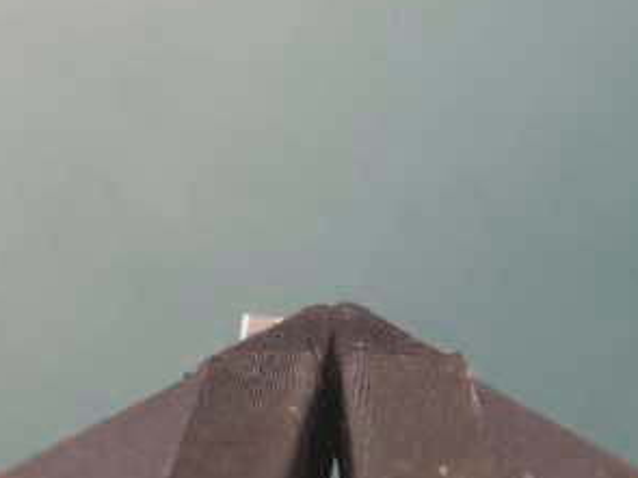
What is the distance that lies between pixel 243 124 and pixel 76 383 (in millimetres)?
65

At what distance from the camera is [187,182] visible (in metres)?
0.26

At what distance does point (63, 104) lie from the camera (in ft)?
0.89

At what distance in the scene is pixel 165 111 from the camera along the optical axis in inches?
10.71

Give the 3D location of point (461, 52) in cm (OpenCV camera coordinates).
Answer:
(2.9, -3.7, 28.6)

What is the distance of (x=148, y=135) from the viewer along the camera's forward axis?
0.879 ft

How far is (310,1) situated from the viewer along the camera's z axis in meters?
0.29

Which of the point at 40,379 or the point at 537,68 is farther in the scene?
the point at 537,68

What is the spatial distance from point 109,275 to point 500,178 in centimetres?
7.5

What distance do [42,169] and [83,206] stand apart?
0.039ft

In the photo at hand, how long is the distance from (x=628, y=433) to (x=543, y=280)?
34 mm

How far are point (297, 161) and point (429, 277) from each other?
0.04m

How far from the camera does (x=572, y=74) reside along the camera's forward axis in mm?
284

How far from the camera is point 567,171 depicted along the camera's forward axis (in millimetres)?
267

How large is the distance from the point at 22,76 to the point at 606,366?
0.12m

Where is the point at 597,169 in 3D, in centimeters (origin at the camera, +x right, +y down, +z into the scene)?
(5.3, -1.3, 26.8)

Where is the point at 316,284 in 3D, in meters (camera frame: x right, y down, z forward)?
(0.000, 0.008, 0.248)

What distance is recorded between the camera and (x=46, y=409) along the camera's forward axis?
0.23m

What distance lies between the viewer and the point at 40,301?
243 mm
